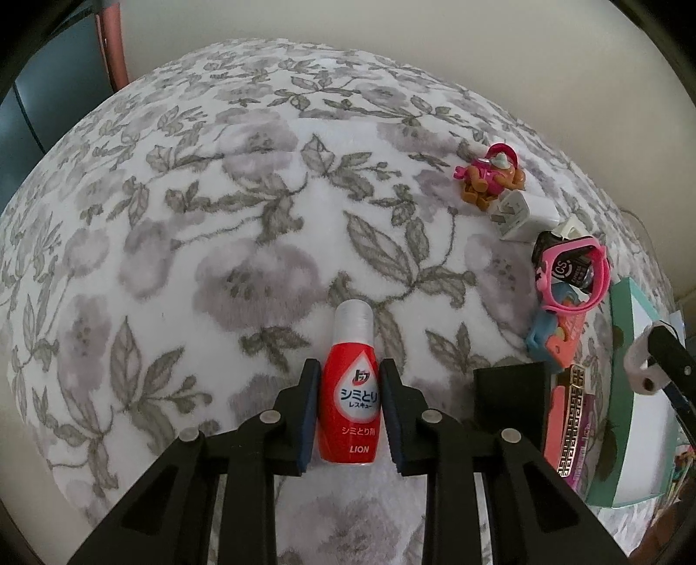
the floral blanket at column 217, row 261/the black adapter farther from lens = floral blanket
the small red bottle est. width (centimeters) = 2.3
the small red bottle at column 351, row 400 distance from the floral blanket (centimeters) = 10.8
